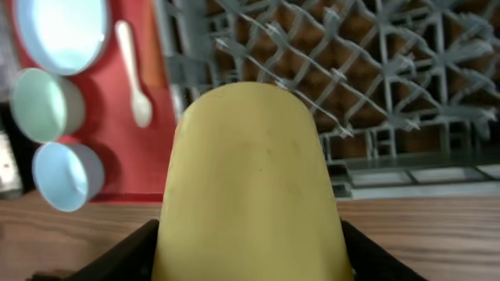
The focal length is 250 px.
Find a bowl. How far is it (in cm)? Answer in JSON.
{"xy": [68, 168], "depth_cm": 46.1}
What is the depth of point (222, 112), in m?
0.094
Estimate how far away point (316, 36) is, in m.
0.301
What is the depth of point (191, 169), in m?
0.082
